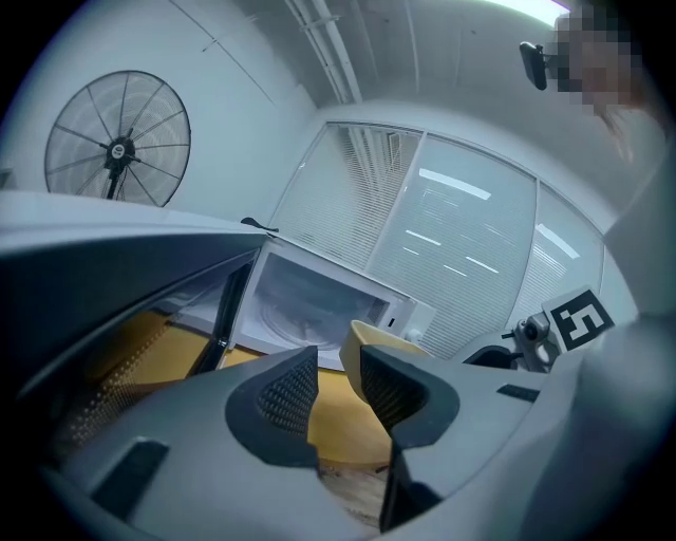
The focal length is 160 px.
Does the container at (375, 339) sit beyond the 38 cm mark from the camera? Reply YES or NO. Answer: NO
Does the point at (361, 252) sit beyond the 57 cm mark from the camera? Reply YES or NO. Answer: YES
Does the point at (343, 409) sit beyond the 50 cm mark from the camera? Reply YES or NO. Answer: NO
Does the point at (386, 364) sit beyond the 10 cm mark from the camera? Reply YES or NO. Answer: NO
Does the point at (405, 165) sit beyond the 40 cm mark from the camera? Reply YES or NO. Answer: YES
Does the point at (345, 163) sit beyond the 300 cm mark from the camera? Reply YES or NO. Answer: NO
